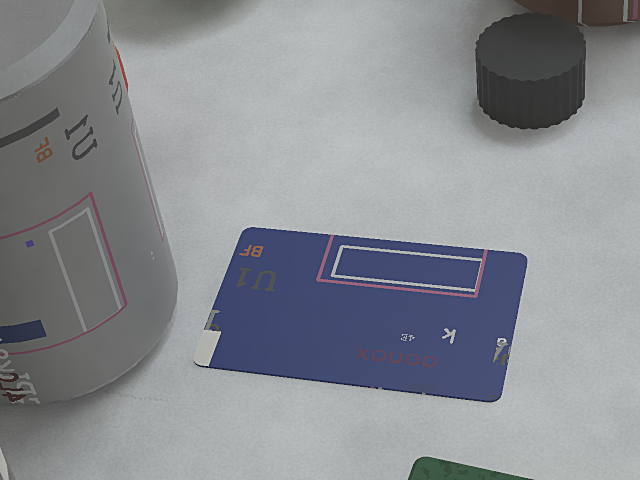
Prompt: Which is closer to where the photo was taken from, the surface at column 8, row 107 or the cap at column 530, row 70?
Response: The surface at column 8, row 107.

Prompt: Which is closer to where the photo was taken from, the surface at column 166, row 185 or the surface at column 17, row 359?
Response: The surface at column 17, row 359.

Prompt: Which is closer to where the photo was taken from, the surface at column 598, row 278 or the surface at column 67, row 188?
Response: The surface at column 67, row 188.

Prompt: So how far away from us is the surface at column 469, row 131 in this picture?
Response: Around 445 mm.

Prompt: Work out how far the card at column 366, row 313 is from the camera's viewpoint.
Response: Around 396 mm.

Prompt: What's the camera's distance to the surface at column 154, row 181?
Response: Around 446 mm.

